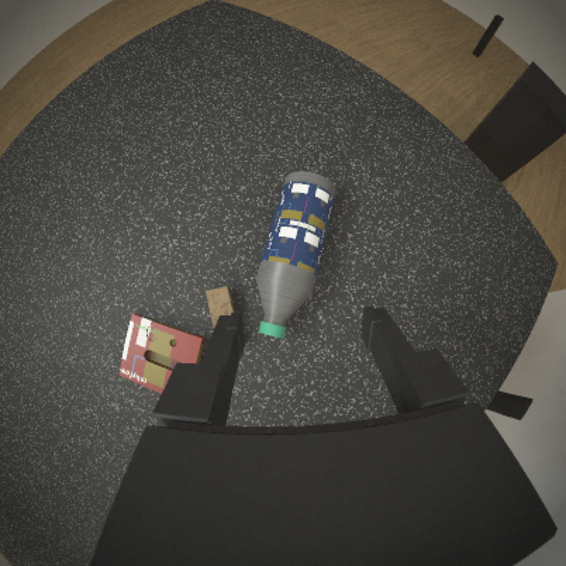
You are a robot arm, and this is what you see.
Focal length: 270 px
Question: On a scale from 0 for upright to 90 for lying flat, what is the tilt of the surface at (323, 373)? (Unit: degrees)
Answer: approx. 90 deg

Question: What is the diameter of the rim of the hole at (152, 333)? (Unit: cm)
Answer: approx. 2 cm

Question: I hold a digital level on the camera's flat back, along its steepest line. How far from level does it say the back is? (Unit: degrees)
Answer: approx. 8 deg

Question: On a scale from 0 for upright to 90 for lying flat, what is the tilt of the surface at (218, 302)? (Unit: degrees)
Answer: approx. 90 deg

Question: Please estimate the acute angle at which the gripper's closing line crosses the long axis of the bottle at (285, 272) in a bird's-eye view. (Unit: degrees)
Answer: approx. 73 deg

